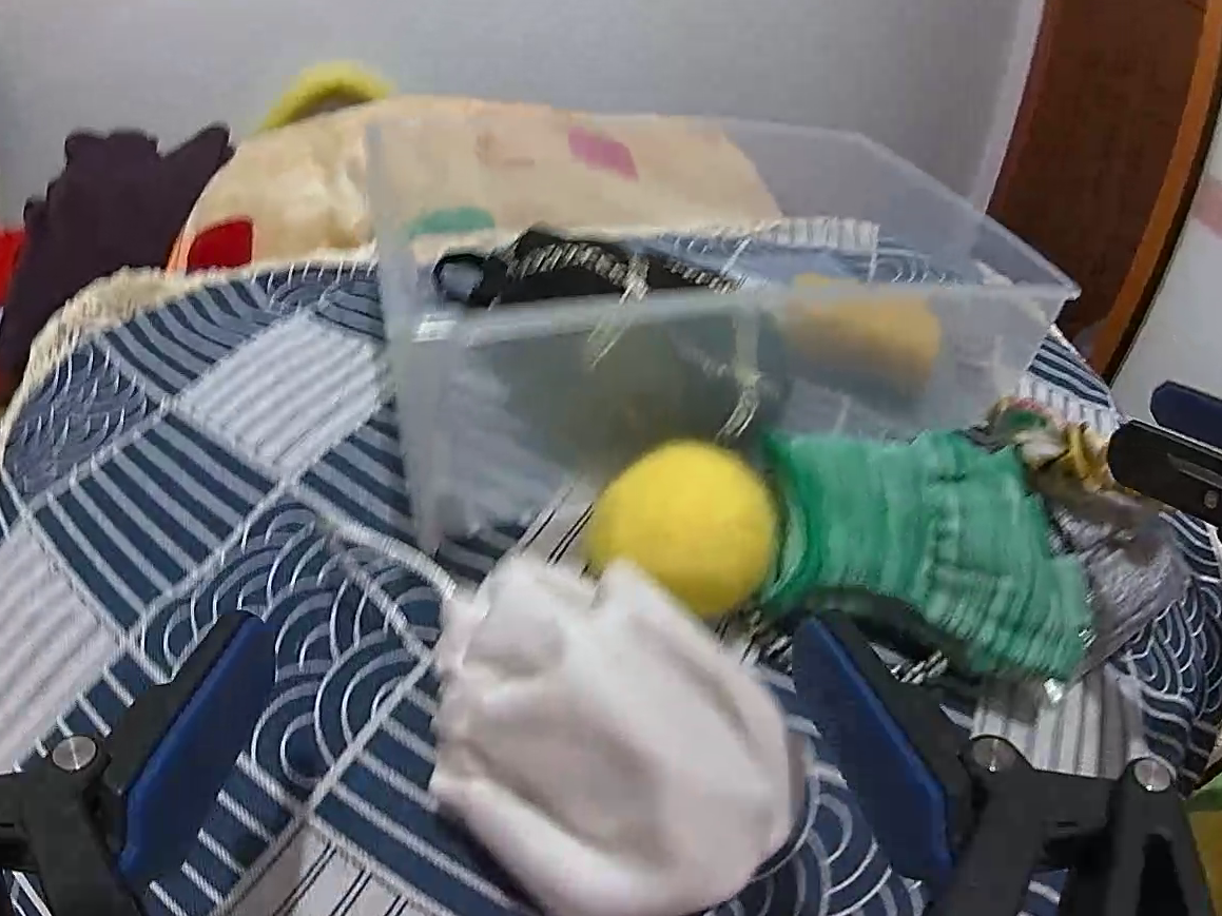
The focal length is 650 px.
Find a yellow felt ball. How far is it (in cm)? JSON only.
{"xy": [690, 512], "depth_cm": 14.8}
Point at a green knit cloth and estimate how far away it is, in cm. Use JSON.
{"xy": [930, 537], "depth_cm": 15.1}
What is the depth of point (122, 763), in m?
0.063
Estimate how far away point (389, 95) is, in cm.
132.5
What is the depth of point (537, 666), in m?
0.112
